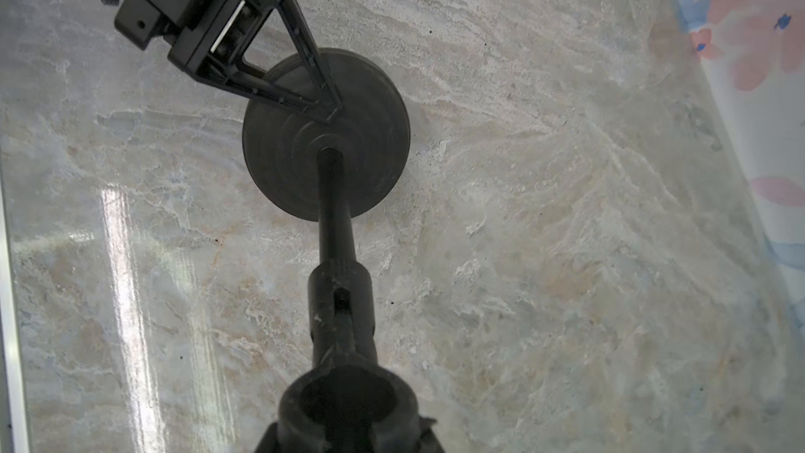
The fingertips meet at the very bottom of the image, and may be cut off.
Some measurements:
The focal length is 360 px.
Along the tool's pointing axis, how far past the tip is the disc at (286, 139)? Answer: 6.3 in
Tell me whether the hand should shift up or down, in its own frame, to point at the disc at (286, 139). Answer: up
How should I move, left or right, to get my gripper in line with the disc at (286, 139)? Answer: left
